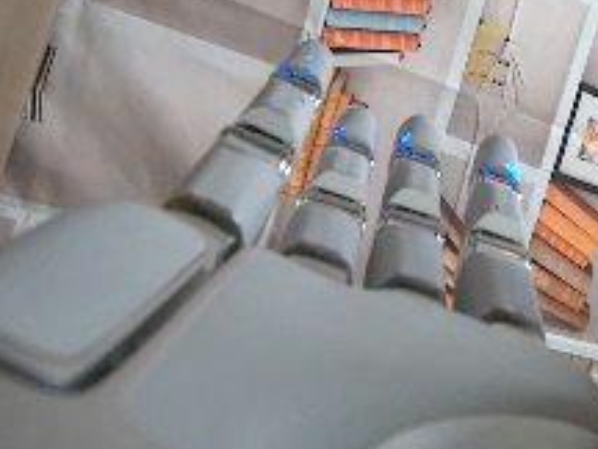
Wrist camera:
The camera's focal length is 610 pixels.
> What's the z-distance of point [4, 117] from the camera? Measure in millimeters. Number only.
568
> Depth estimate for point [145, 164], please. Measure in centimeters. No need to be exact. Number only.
64
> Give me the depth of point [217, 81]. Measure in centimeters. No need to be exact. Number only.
63
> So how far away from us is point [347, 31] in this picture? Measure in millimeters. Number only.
621
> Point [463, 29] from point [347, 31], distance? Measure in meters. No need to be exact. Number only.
0.13
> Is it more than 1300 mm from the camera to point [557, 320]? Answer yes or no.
No.
